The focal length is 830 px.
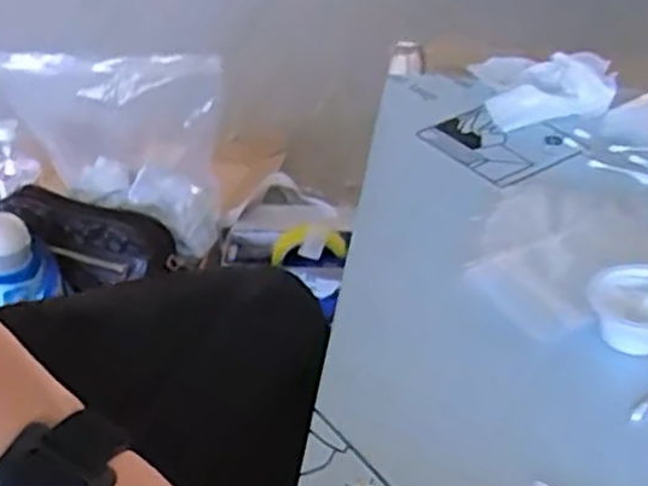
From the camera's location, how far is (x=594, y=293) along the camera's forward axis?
18.72 inches

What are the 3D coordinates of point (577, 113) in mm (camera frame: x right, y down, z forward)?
(188, -95, 651)

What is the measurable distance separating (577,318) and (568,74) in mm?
246

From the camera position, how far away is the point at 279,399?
0.477 meters

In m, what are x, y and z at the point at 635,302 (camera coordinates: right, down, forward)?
(0.169, 0.034, 0.464)

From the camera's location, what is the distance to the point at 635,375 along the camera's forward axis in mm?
451

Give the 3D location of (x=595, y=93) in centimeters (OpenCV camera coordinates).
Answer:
(20.0, -10.8, 64.6)

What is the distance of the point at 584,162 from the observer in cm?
61.7

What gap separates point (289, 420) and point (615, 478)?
0.582 feet

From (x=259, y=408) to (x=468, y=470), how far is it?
0.131 metres

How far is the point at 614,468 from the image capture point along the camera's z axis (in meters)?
0.403

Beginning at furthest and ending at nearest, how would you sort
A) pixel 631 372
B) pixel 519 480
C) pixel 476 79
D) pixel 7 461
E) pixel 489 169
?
1. pixel 476 79
2. pixel 489 169
3. pixel 631 372
4. pixel 519 480
5. pixel 7 461

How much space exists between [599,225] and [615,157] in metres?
0.100

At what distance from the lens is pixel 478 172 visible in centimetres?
61.5

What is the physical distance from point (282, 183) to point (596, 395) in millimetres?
833

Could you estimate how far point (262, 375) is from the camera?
1.571 feet

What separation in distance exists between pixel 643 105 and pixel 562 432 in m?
0.317

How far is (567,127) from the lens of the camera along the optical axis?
64.8 centimetres

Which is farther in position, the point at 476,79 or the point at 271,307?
the point at 476,79

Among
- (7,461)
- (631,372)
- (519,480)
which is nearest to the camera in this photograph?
(7,461)

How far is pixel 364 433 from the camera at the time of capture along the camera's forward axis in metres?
0.424

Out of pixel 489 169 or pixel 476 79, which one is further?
pixel 476 79

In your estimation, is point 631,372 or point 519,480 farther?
point 631,372
